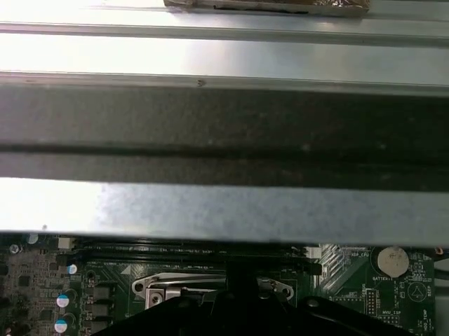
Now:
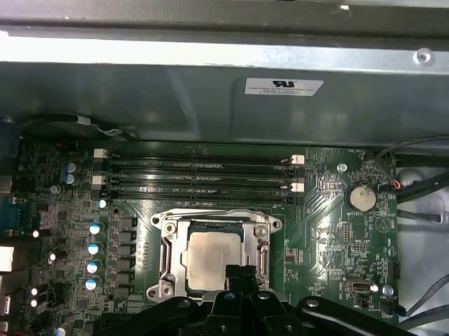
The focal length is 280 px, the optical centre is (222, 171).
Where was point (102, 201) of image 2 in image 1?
[72, 266]
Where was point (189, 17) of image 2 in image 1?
[134, 131]
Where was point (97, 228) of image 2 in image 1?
[66, 300]
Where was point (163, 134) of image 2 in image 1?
hidden
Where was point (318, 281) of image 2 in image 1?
out of view
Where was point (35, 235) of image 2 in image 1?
out of view
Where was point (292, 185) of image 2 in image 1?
[307, 249]
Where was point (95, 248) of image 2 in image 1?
[64, 325]
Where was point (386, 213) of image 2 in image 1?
[421, 277]
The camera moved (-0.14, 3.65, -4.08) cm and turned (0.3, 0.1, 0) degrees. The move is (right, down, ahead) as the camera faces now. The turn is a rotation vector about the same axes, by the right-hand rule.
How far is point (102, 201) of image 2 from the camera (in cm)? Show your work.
In image 1: (72, 266)
Lens distortion: small
With the camera's turn undone = (72, 266) rotated by (-0.3, -0.1, 0) degrees = (71, 268)
Parallax in y = 268 - 201 = 67 px
Pixels from centre = 268 - 171 = 97 px
Depth = (focal length * move down - pixels from centre * move ahead) / parallax = (280 * 3.65 - 97 * (-4.08)) / 67 = (1022 - (-395.76)) / 67 = 1417.76 / 67 = 21.2 cm
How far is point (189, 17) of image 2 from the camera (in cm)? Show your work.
In image 1: (134, 131)
Lens distortion: small
With the camera's turn undone = (134, 131) rotated by (-0.3, -0.1, 0) degrees = (134, 132)
Parallax in y = 132 - 17 = 115 px
Pixels from centre = 132 - 171 = -39 px
Depth = (focal length * move down - pixels from centre * move ahead) / parallax = (280 * 3.65 - (-39) * (-4.08)) / 115 = (1022 - 159.12) / 115 = 862.88 / 115 = 7.5 cm
